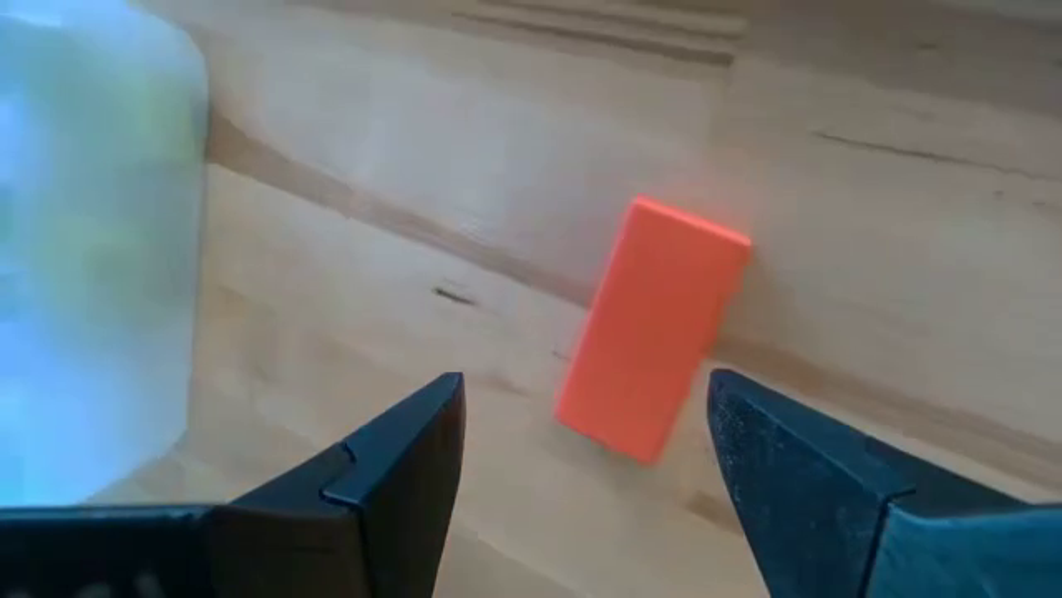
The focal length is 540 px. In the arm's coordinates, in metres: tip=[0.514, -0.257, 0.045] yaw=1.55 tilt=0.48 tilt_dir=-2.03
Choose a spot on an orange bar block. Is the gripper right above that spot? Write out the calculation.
Orange bar block: at (681, 258)
Where the gripper would land: (631, 357)
Error right in the image ~ 0.010 m
Error up in the image ~ 0.025 m
Image right, in the arm's axes = (cos(yaw), sin(yaw)) = (cos(1.55), sin(1.55)) = (0.021, 1.000)
Image up, in the arm's axes = (-sin(yaw), cos(yaw)) = (-1.000, 0.021)
Move = error right * image right + error up * image up = 0.010 * (0.021, 1.000) + 0.025 * (-1.000, 0.021) = (-0.025, 0.011) m
Goal = tip + move = (0.514, -0.257) + (-0.025, 0.011) = (0.489, -0.246) m
Length of the move = sqrt((-0.025)**2 + 0.011**2) = 0.027 m
Lined up (within 0.02 m)? 0.027 >= 0.02, so no
